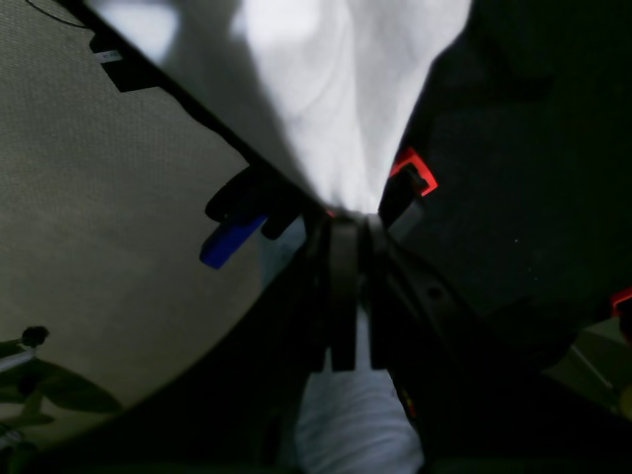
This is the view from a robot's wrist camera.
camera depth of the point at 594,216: 24.5 centimeters
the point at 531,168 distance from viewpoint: 20.4 centimeters
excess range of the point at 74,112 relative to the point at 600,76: 64.6 centimeters
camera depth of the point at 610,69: 16.5 centimeters
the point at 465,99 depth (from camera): 16.6 centimeters
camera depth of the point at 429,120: 17.3 centimeters
